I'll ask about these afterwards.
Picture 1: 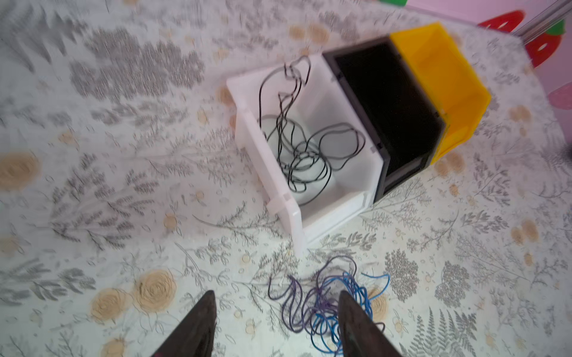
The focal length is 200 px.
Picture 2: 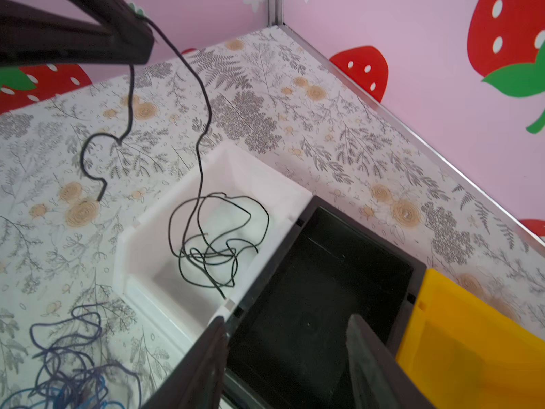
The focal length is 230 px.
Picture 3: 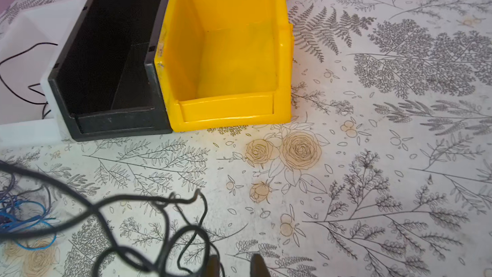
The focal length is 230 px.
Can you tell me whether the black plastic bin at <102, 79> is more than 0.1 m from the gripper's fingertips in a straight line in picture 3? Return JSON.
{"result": true}

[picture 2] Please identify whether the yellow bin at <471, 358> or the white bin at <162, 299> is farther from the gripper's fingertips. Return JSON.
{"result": "yellow bin"}

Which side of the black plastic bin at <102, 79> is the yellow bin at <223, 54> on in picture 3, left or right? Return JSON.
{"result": "right"}

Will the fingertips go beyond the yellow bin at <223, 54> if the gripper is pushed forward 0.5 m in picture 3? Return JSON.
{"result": true}

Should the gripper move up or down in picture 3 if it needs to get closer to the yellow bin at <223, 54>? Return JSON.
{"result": "up"}

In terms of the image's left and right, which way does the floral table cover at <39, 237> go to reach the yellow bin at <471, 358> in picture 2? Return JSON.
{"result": "right"}

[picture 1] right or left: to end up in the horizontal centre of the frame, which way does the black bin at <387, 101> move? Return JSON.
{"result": "left"}

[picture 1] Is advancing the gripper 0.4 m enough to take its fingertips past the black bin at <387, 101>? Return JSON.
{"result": true}

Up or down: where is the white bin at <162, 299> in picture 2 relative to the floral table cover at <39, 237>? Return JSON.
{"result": "down"}

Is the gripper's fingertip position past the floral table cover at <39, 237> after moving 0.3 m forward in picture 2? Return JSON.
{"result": true}

